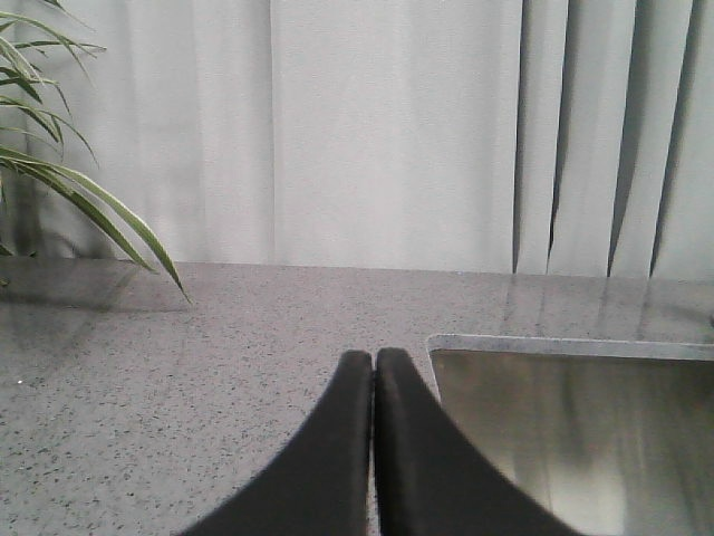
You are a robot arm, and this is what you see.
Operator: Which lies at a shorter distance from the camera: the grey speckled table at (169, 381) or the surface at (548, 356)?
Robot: The grey speckled table at (169, 381)
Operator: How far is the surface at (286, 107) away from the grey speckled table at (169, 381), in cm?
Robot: 32.0 cm
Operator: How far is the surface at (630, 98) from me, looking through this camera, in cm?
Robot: 58.8 cm
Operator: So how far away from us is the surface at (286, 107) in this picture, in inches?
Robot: 23.4 in
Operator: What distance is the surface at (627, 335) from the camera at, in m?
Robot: 0.498 m
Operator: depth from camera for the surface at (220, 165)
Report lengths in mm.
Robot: 618 mm
